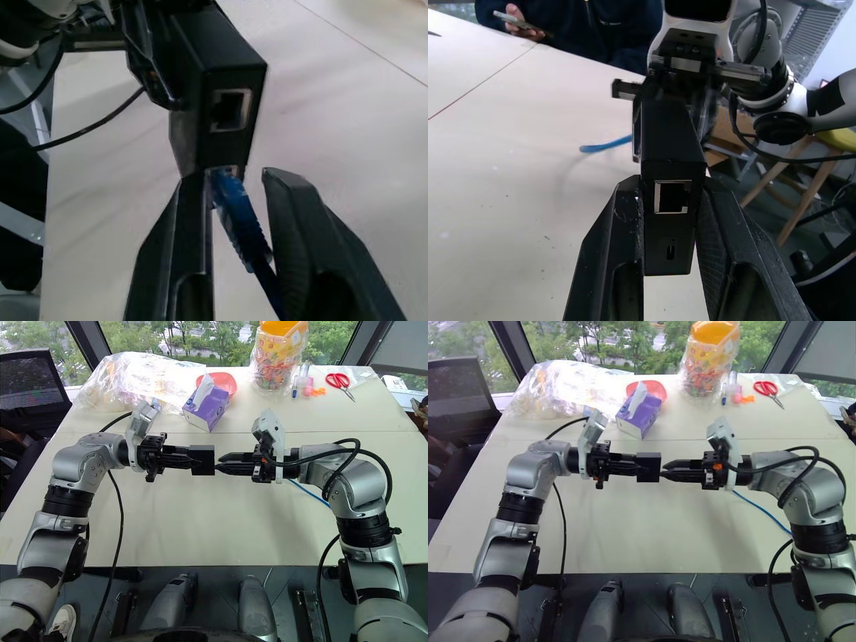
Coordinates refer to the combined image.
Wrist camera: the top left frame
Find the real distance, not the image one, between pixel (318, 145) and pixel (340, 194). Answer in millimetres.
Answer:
54
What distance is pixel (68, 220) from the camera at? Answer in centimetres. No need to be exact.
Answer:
28
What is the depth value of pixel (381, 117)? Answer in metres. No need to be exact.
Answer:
0.30
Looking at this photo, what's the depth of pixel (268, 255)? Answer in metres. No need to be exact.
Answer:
0.09
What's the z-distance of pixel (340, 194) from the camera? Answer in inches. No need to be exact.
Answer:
10
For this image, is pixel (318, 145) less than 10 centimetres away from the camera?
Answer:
no
